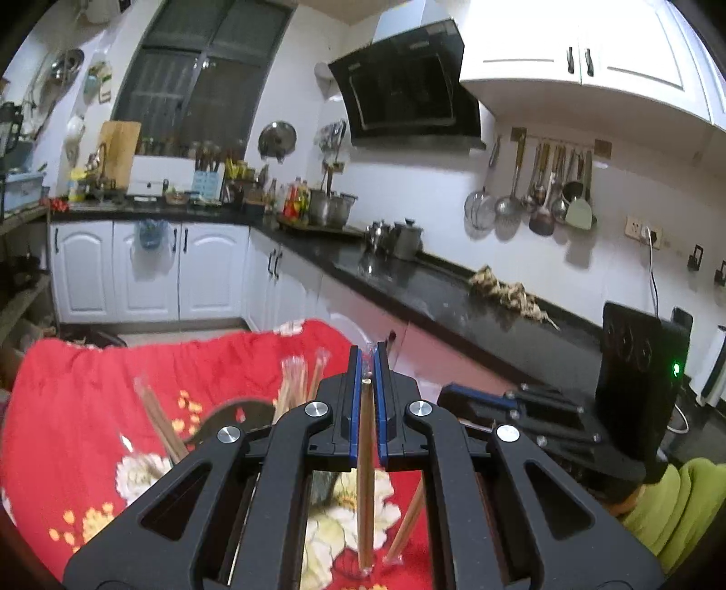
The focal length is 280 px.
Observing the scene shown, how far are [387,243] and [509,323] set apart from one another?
720mm

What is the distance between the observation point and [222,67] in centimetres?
143.9

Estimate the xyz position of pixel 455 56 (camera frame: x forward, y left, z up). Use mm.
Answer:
(758, -358, 897)

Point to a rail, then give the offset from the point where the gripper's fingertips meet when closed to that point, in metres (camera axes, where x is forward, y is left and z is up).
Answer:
(561, 141), offset (0.615, -0.750, 0.589)

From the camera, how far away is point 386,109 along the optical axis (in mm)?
1224

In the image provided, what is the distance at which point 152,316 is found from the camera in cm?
128.6

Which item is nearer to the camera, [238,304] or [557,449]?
[557,449]

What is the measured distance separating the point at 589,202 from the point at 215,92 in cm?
238.4

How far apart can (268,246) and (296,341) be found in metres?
0.781

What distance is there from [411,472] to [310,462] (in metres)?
0.388

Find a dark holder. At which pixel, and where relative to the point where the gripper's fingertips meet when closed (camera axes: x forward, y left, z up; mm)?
[227, 415], offset (98, 131, -88)

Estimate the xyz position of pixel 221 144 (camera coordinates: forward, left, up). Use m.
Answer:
(1.693, 1.057, 1.081)

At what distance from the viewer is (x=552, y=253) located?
2.745 ft

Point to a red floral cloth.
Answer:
(90, 408)

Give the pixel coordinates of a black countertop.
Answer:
(408, 281)

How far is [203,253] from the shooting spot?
4.494 feet

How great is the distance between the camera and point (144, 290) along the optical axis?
1207mm

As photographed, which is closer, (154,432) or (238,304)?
(154,432)

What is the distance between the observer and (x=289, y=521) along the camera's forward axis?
0.040m

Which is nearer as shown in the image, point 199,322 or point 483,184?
point 483,184

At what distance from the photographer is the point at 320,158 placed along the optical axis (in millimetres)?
1938

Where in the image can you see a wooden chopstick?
(365,481)
